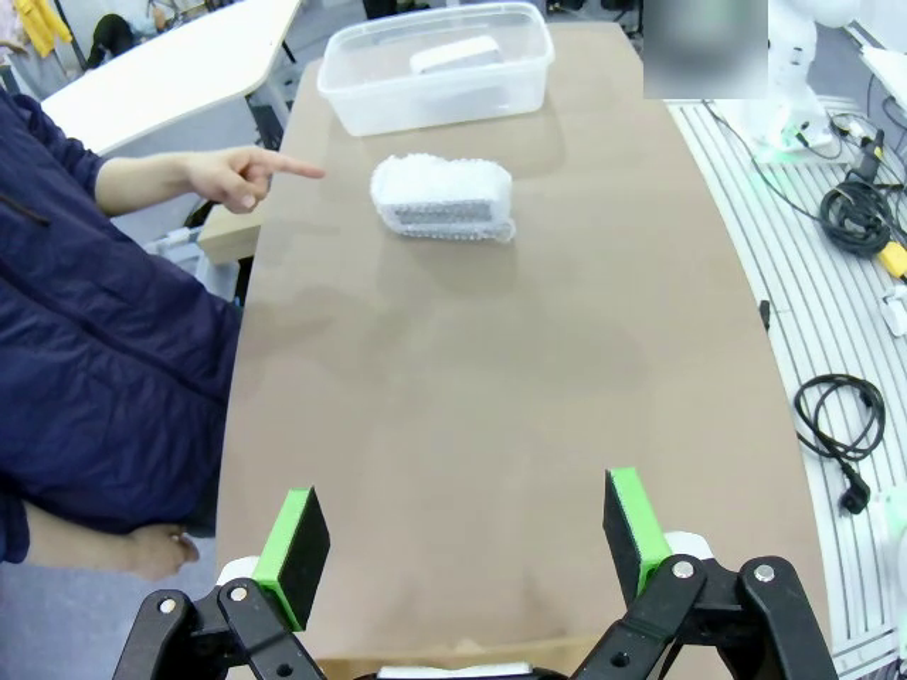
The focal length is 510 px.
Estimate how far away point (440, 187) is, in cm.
53.5
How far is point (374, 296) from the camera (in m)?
0.577
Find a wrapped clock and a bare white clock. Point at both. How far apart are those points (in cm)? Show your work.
Wrapped clock: pixel (440, 197), depth ≈ 53.6 cm
Bare white clock: pixel (454, 55), depth ≈ 66.6 cm
Gap in the image plane ≈ 26.4 cm
Depth gap = 66.6 - 53.6 = 13.0 cm
Total distance = sqrt(gap in the image plane^2 + depth gap^2) = sqrt(26.4^2 + 13.0^2) = 29.4 cm
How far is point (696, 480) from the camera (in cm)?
43.5
